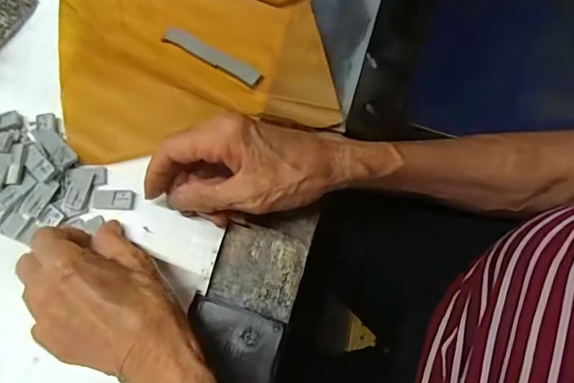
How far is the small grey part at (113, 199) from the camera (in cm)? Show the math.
Endpoints: (90, 199), (135, 200)
True size ~ 3.1 cm
Size in the image = sqrt((135 - 90)**2 + (200 - 199)**2) = 45 px
Focal length ~ 450 px
Depth = focal length * true size / size in the image = 450 * 3.1 / 45 = 31.0 cm
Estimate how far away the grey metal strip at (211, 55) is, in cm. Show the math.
Endpoints: (165, 31), (260, 82)
True size ~ 8.1 cm
Size in the image = sqrt((260 - 165)**2 + (82 - 31)**2) = 108 px
Depth = focal length * true size / size in the image = 450 * 8.1 / 108 = 33.8 cm
